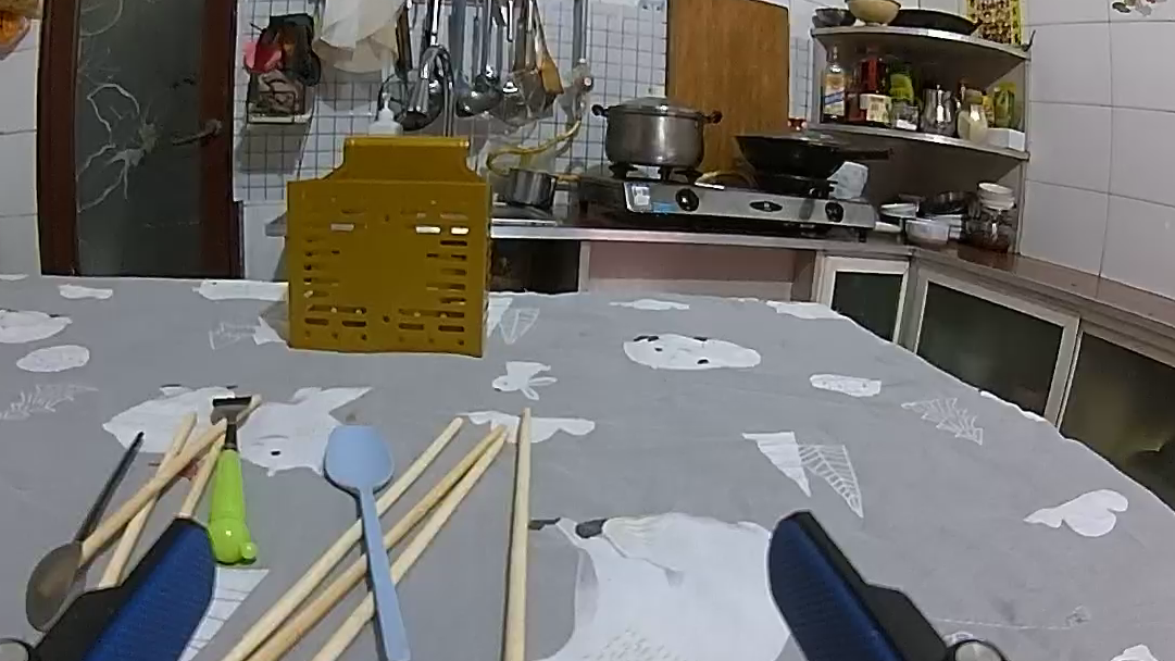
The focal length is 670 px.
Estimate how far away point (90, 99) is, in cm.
159.9
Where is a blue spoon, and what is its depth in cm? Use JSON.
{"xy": [355, 459], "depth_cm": 31.7}
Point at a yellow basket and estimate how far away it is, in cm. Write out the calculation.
Position in the image: (386, 238)
Endpoints: (286, 240), (487, 247)
Size in the image = √((487 - 286)² + (247 - 240)²) = 201 px
True size ≈ 15.2 cm
Depth = focal length × true size / size in the image = 670 × 15.2 / 201 = 50.7 cm
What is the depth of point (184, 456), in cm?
29.9
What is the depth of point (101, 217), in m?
1.696
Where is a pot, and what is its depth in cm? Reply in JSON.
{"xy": [646, 129], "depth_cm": 147.6}
